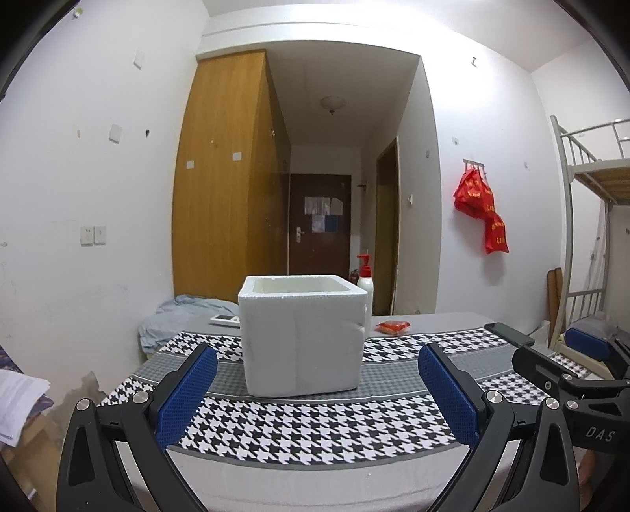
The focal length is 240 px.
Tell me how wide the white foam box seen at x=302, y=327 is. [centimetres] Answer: 17.1 centimeters.
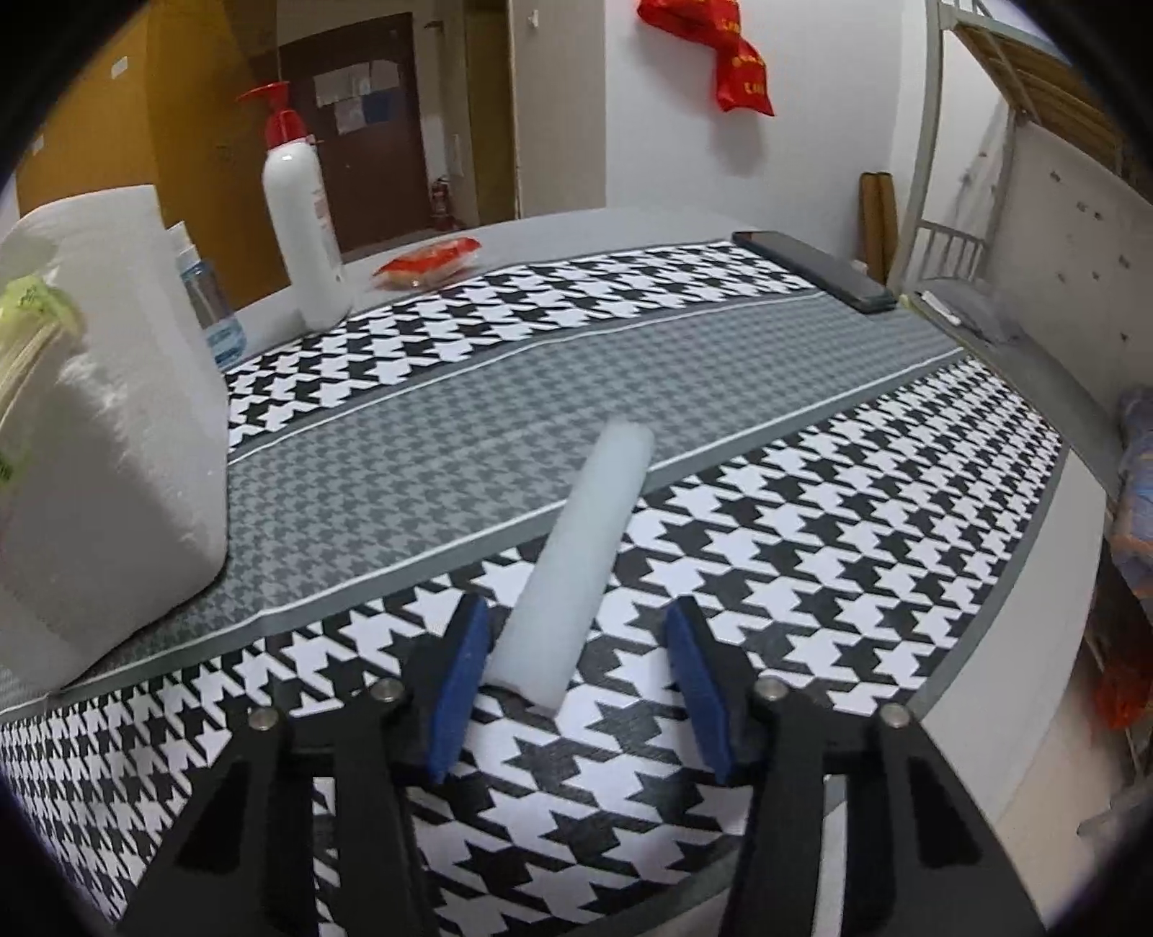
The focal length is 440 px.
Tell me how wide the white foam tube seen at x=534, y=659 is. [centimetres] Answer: 2.2 centimeters.
